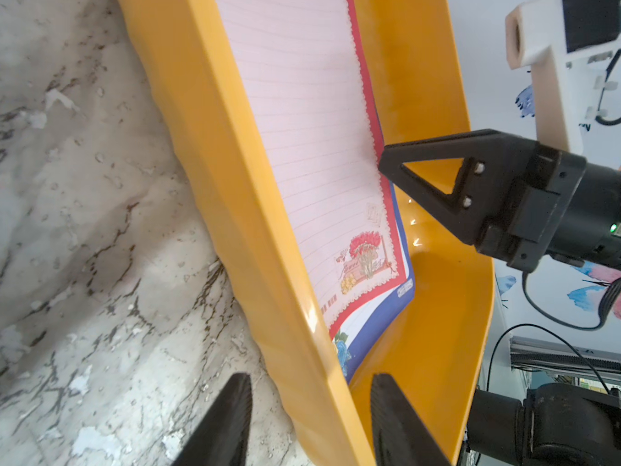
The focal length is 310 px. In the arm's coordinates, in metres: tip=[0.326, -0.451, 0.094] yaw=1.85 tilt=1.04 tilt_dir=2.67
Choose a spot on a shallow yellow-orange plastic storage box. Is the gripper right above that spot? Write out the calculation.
Shallow yellow-orange plastic storage box: pixel (431, 347)
Going straight down, the gripper lands at: (190, 350)
Gap right in the picture ≈ 0.183 m
Gap up in the picture ≈ -0.019 m
Picture right, in the arm's axes = (cos(yaw), sin(yaw)) = (cos(1.85), sin(1.85)) = (-0.276, 0.961)
Picture up, in the arm's axes = (-sin(yaw), cos(yaw)) = (-0.961, -0.276)
Move = gap right · picture right + gap up · picture up = 0.183 · (-0.276, 0.961) + (-0.019) · (-0.961, -0.276) = (-0.032, 0.181) m
Target = tip + move = (0.326, -0.451) + (-0.032, 0.181) = (0.294, -0.270) m
Distance to move = √((-0.032)² + 0.181²) = 0.184 m
Lined up (within 0.02 m)? 0.184 ≥ 0.02, so no
